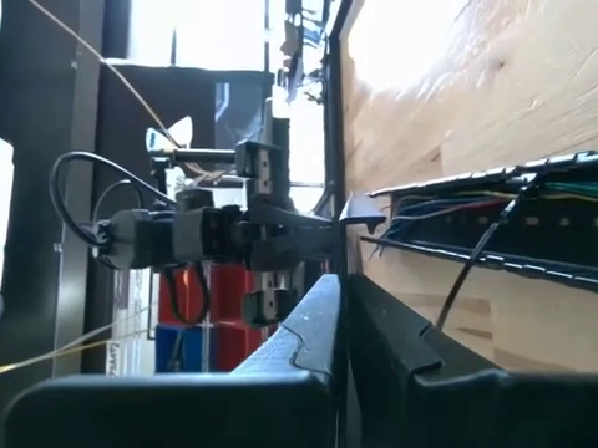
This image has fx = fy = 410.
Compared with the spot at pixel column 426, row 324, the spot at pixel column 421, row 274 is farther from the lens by 0.308 m.
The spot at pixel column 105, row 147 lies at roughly 2.693 m from the camera.
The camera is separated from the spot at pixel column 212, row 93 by 2.937 m.
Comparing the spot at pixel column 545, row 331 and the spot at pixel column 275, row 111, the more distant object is the spot at pixel column 275, row 111.
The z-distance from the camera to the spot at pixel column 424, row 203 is 0.366 m.
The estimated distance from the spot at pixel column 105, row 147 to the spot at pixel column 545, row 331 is 2.909 m.
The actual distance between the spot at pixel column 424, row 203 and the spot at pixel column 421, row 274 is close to 0.069 m.
